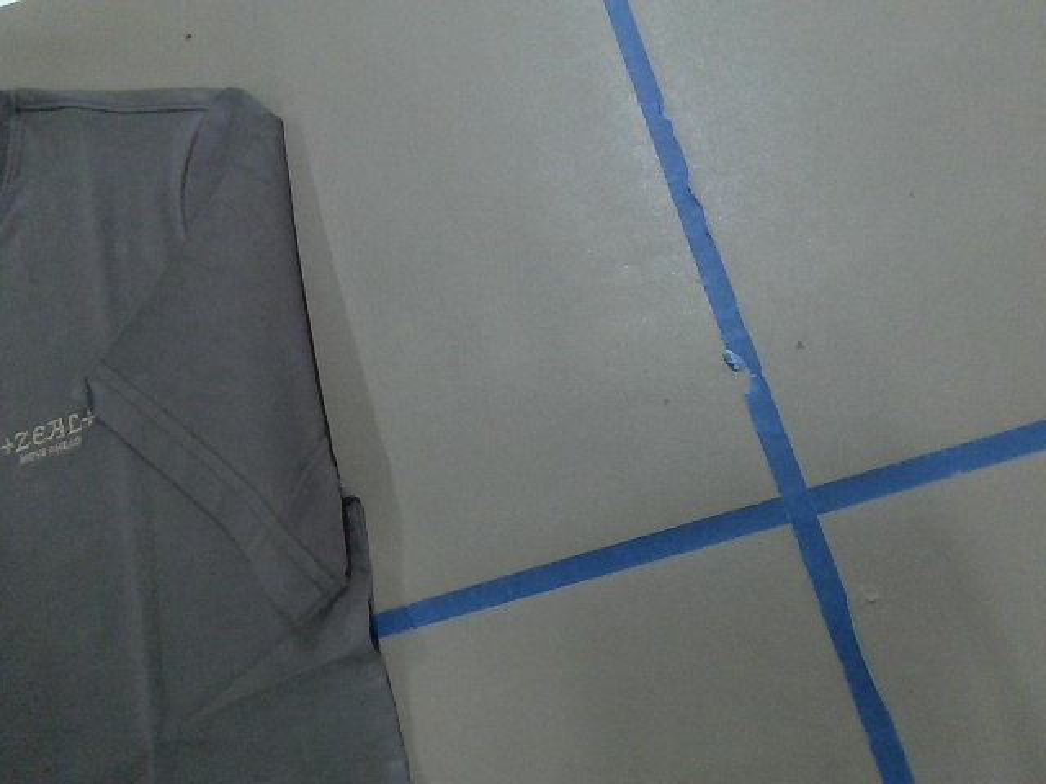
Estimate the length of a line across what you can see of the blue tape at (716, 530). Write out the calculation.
Real size ≈ 16.2 cm
Edges: (375, 625), (783, 511)
Apparent size = √((783 − 375)² + (625 − 511)²) = 424 px
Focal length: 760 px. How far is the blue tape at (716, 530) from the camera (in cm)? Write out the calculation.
Depth = focal length × real size / apparent size = 760 × 16.2 / 424 = 29.0 cm
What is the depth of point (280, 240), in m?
0.35
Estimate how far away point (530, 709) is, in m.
0.28
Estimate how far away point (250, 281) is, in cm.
34.5
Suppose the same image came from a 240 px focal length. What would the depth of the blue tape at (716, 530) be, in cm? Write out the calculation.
Depth = focal length × real size / apparent size = 240 × 16.2 / 424 = 9.2 cm
